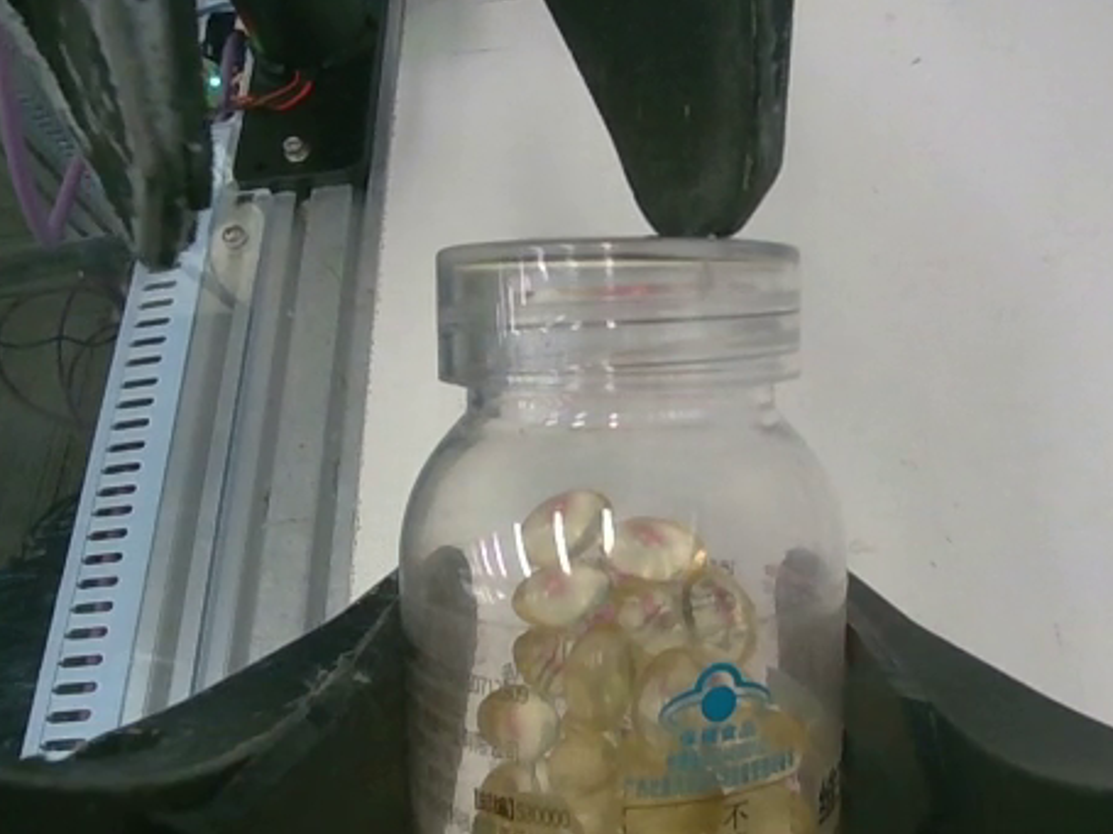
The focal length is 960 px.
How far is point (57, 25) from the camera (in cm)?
7.6
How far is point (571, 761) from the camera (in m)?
0.088
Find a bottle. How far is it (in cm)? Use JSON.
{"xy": [624, 551], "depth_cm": 8.8}
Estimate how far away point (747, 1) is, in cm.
9.7
